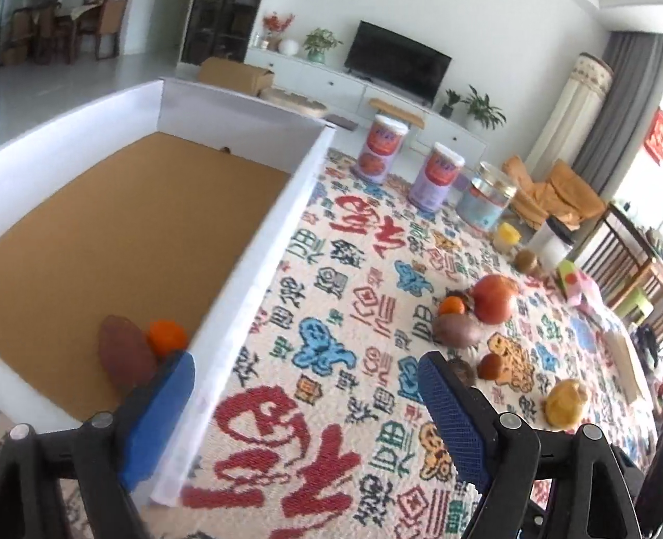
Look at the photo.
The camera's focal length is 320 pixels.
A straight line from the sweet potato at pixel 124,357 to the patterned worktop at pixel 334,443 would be seven inches long.
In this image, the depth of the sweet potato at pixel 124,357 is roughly seven inches.
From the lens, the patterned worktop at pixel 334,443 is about nine inches away.
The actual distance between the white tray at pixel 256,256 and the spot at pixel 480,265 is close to seventeen inches.
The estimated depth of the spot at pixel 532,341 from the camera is sixteen inches.
